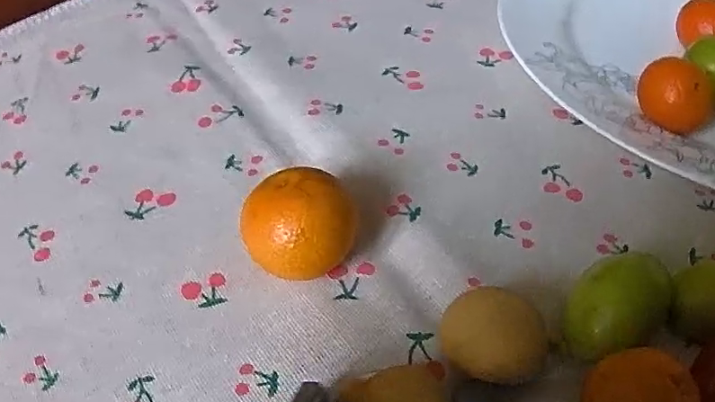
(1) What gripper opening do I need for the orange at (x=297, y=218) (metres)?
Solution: around 0.033 metres
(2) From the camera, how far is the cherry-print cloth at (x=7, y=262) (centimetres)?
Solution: around 19.8 centimetres
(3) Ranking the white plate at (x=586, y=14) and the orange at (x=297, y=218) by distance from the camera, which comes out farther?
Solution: the white plate
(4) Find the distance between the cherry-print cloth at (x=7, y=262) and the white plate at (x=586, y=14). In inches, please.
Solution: around 10.5 inches
